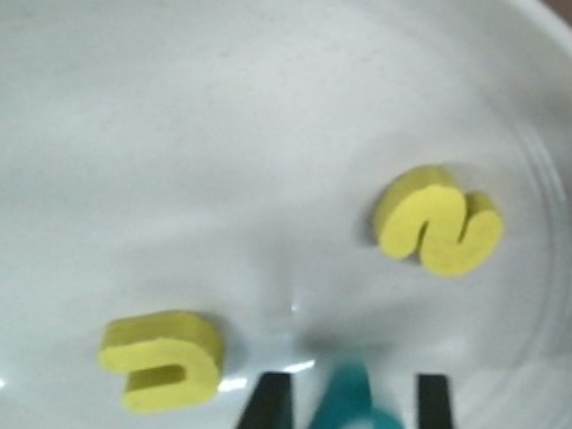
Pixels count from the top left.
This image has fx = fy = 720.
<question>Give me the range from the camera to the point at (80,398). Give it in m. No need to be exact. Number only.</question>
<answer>0.19</answer>
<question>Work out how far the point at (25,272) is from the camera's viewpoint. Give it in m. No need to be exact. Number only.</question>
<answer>0.16</answer>
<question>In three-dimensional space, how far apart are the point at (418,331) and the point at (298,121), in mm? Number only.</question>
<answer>63</answer>
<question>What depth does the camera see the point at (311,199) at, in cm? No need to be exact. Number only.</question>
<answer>15</answer>
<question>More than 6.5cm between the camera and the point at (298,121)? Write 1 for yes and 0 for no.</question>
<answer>1</answer>
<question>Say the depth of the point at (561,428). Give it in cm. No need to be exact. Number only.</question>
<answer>17</answer>
